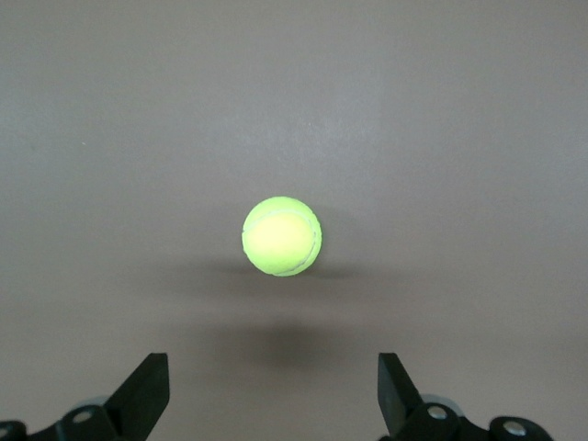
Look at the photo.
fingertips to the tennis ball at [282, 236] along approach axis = 11.9 cm.
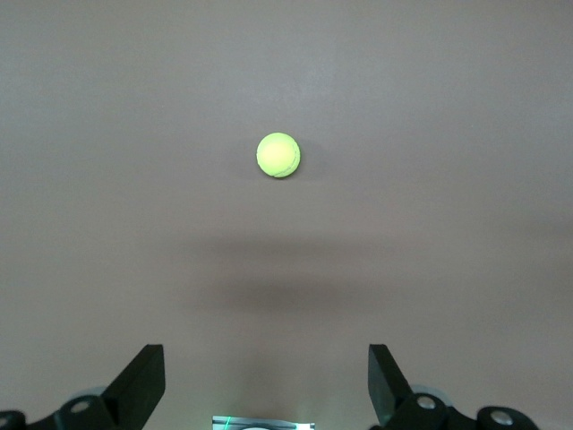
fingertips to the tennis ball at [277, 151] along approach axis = 35.7 cm.
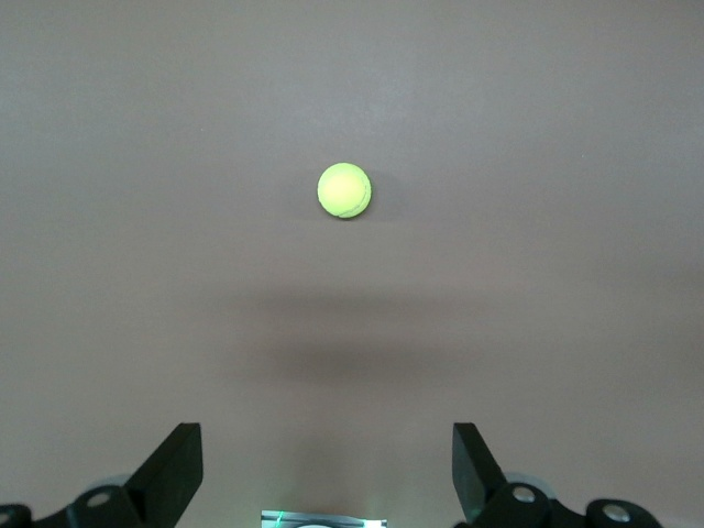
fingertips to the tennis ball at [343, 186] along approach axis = 35.7 cm.
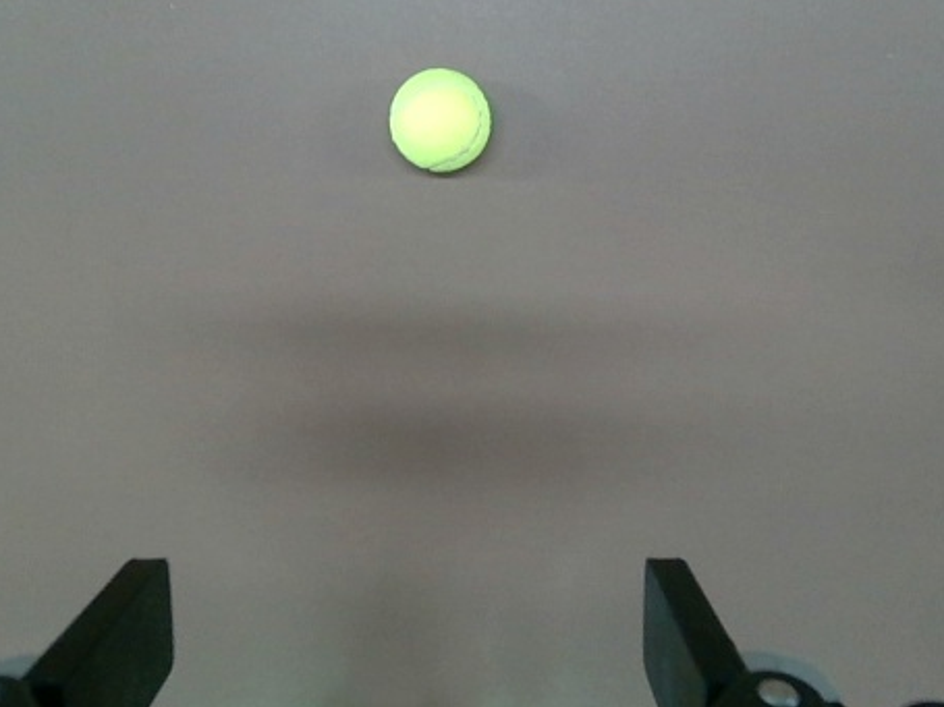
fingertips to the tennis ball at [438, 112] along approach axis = 35.6 cm.
